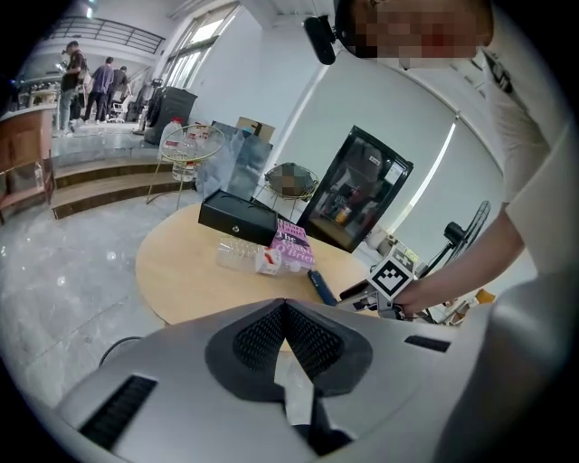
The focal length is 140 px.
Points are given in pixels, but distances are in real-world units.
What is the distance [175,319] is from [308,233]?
2.503ft

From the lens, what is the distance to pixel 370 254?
4.905 feet

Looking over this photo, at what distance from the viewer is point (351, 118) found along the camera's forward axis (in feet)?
4.079

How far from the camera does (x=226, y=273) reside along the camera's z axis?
12.02 inches

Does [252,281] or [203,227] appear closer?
[252,281]

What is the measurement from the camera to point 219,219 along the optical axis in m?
0.394

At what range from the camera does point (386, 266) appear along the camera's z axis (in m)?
0.221

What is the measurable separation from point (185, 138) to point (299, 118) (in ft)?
4.421

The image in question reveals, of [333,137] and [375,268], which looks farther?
[333,137]

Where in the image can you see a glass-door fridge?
(356,184)

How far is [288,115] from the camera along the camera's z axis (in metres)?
1.302

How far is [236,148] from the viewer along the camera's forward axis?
1079 millimetres

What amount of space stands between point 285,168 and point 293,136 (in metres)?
0.618

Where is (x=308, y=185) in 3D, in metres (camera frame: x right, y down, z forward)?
(0.209, -0.483, 1.348)

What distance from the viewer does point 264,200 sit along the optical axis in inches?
69.82

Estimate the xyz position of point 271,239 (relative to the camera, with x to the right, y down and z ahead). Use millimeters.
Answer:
(-52, 21, 447)

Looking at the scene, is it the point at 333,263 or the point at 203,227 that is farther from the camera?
the point at 333,263

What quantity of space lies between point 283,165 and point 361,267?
1.200 metres
